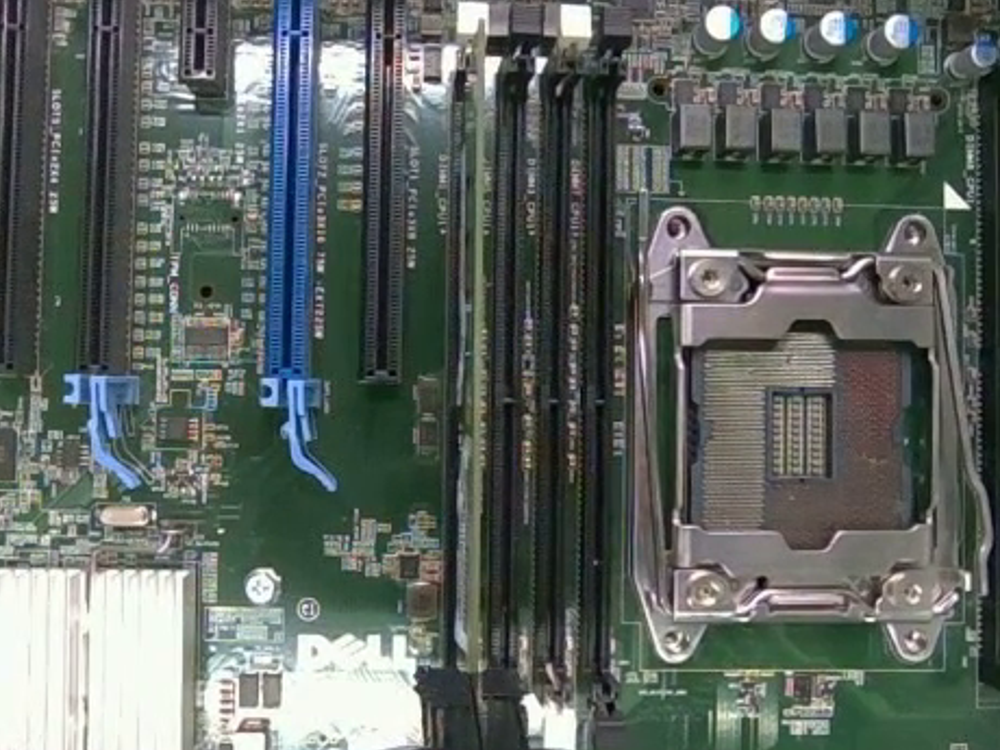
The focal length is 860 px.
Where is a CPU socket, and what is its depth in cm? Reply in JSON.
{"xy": [805, 477], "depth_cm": 19.8}
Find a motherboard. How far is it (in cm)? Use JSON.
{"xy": [553, 272], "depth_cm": 19.9}
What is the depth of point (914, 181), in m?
0.20
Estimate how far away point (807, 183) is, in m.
0.20
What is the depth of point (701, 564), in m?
0.20
